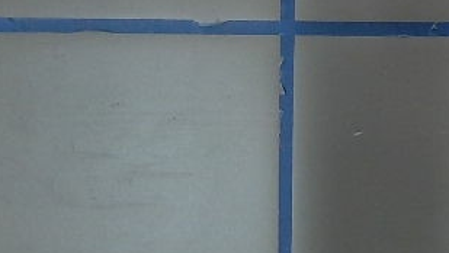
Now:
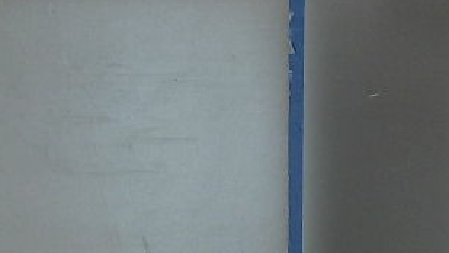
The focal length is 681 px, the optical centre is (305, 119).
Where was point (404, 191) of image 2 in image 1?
[387, 223]
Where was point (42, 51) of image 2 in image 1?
[51, 92]
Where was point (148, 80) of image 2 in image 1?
[149, 119]
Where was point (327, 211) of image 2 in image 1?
[315, 242]
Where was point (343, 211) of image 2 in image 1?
[330, 242]
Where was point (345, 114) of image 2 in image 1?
[331, 151]
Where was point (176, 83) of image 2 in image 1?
[175, 122]
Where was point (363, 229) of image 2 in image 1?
out of view
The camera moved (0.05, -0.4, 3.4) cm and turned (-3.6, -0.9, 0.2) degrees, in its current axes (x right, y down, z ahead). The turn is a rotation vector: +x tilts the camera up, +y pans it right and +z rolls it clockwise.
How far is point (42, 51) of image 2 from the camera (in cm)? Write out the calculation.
Same point in image 1: (51, 92)
Lens distortion: small
Corrected for the turn = (51, 92) rotated by (3.6, 0.9, -0.2) degrees = (62, 50)
Parallax in x = 62 - 42 = 20 px
Pixels from centre = 62 - 305 = -243 px
Depth = (focal length · move right - pixels from centre · move ahead) / parallax = (681 · 0.05 - (-243) · 3.4) / 20 = (34.05 - (-826.2)) / 20 = 860.25 / 20 = 43.0 cm
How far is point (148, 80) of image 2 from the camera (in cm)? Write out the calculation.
Same point in image 1: (149, 119)
Lens distortion: small
Corrected for the turn = (149, 119) rotated by (3.6, 0.9, -0.2) degrees = (160, 77)
Parallax in x = 160 - 148 = 12 px
Pixels from centre = 160 - 305 = -145 px
Depth = (focal length · move right - pixels from centre · move ahead) / parallax = (681 · 0.05 - (-145) · 3.4) / 12 = (34.05 - (-493)) / 12 = 527.05 / 12 = 43.9 cm
